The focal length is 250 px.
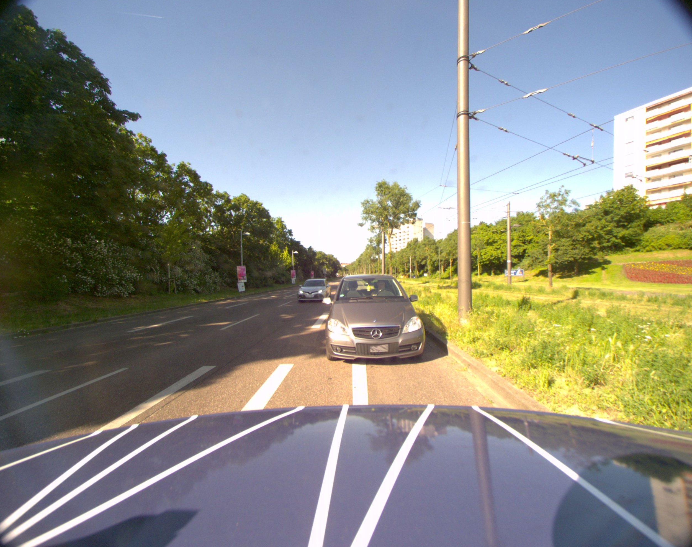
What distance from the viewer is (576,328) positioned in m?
5.32

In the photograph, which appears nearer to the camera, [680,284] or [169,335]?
[169,335]

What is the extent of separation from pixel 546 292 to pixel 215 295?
81.0ft

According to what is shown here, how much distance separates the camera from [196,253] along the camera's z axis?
79.0 feet

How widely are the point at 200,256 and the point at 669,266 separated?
2047 inches

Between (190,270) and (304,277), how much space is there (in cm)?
5043

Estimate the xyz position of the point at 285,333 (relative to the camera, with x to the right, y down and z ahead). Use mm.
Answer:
(-1840, 1829, 7689)

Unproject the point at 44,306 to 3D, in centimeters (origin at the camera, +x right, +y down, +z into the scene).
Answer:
(-1360, 150, 1135)

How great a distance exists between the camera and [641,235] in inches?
1406

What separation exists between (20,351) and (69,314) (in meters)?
6.34

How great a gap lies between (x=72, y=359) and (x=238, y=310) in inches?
310

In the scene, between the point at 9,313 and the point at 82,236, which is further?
the point at 82,236

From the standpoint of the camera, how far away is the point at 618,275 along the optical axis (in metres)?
31.2

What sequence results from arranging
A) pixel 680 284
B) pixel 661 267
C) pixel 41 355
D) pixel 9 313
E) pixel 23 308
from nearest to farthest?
pixel 41 355 → pixel 9 313 → pixel 23 308 → pixel 680 284 → pixel 661 267

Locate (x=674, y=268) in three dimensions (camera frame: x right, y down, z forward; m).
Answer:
(37.30, -0.51, 28.64)

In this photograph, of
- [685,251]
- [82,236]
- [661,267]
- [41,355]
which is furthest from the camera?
[685,251]

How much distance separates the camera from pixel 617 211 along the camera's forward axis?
3469cm

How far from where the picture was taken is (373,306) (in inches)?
192

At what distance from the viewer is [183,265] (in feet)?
73.3

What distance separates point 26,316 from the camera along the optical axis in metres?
10.2

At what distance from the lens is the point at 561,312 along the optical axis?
8314 mm

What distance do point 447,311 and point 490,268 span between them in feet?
183

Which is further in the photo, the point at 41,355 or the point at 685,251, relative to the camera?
the point at 685,251
